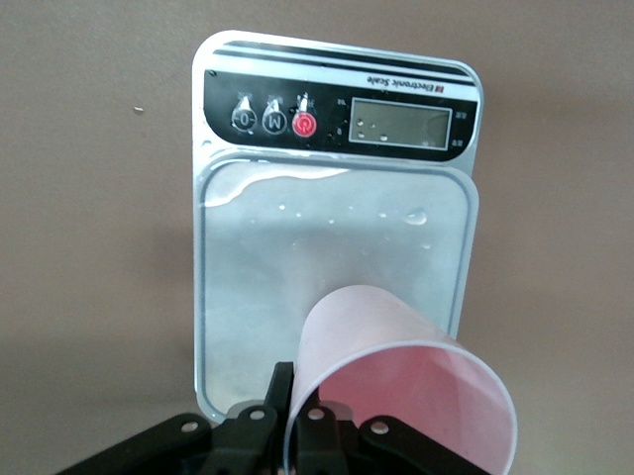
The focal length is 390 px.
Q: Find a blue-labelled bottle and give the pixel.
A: I can't find the blue-labelled bottle in this picture.
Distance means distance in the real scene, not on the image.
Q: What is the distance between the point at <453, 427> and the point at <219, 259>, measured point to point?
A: 12.7 centimetres.
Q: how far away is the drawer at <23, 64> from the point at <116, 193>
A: No drawer in view, so I can't say.
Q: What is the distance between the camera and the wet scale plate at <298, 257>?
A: 19.3 centimetres.
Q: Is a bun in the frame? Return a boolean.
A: False
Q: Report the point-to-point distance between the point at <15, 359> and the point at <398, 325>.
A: 22.1 centimetres.
